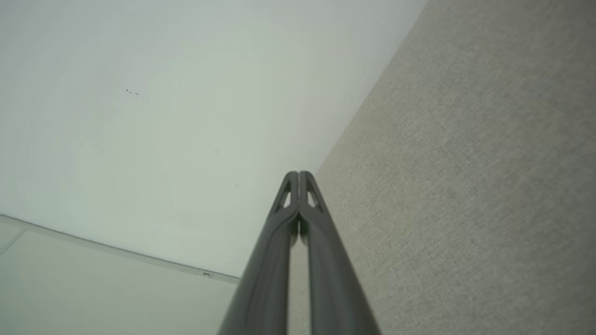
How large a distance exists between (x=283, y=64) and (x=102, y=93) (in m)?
0.522

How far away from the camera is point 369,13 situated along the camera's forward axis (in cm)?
47.9

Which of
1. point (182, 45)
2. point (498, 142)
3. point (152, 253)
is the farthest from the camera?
point (152, 253)

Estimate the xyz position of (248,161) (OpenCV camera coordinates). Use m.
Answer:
(-0.151, -0.008, 0.720)

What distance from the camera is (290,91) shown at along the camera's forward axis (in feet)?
1.920

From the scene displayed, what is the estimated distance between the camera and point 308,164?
70.6 centimetres

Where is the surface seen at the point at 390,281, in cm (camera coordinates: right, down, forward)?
(8.5, 10.6, 20.2)

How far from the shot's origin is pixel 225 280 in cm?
114.7

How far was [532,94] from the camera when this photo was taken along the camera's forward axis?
0.144 m

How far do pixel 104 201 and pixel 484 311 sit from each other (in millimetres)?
1157

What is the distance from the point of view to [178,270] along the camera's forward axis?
1.093 m

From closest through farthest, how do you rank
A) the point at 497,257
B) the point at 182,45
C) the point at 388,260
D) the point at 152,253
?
the point at 497,257
the point at 388,260
the point at 182,45
the point at 152,253

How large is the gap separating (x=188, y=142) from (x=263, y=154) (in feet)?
0.760

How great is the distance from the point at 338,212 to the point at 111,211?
3.340 feet

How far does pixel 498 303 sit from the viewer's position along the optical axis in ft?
0.415

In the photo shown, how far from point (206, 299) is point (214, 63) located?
3.426 ft

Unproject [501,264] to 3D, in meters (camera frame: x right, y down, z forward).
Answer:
(0.124, 0.061, 0.131)

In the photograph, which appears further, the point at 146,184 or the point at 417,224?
the point at 146,184

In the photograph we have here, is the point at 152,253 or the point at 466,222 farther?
the point at 152,253

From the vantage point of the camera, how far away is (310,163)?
70.6 centimetres

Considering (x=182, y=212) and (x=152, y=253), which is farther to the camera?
(x=152, y=253)

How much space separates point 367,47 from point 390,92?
0.830 ft

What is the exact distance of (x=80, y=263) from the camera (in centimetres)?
85.9
